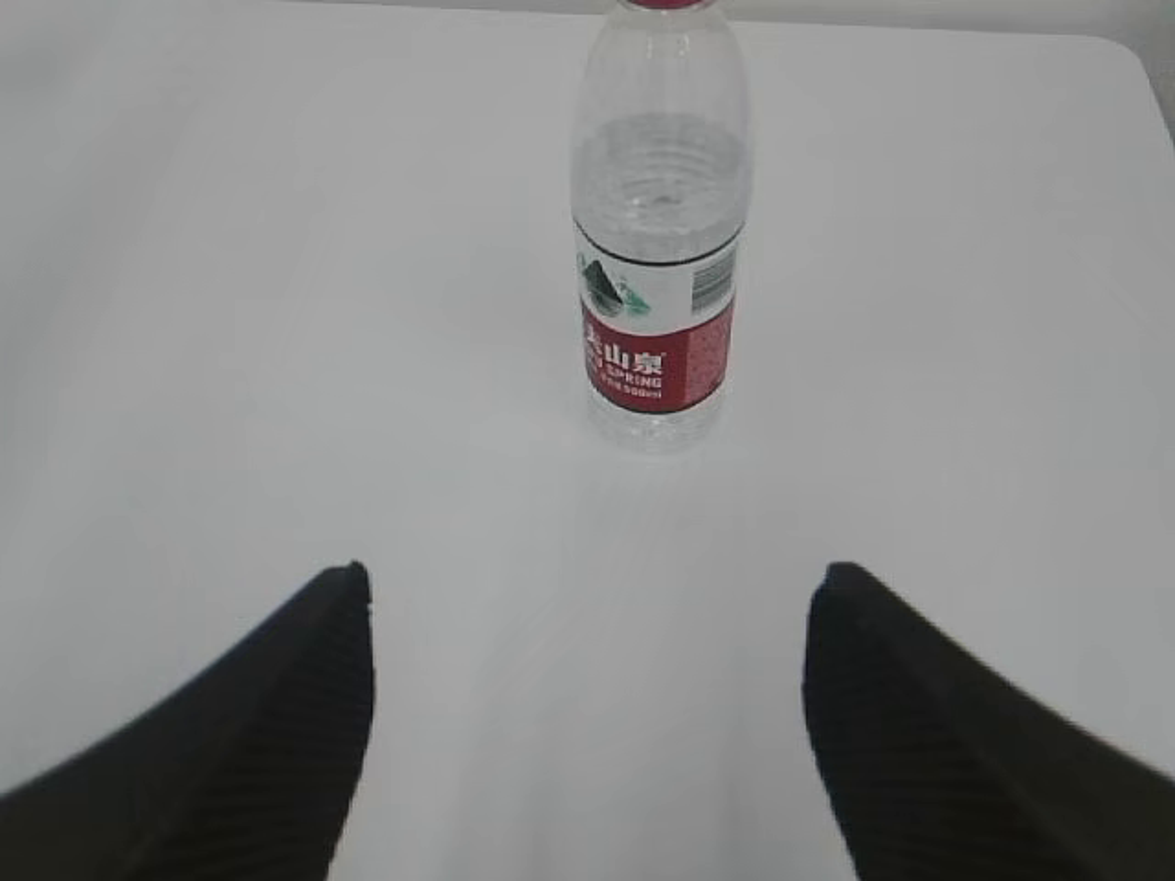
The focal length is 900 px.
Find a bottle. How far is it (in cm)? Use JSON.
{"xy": [660, 228], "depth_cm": 29.8}
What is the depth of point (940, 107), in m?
0.544
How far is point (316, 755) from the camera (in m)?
0.095
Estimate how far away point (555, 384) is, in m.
0.432
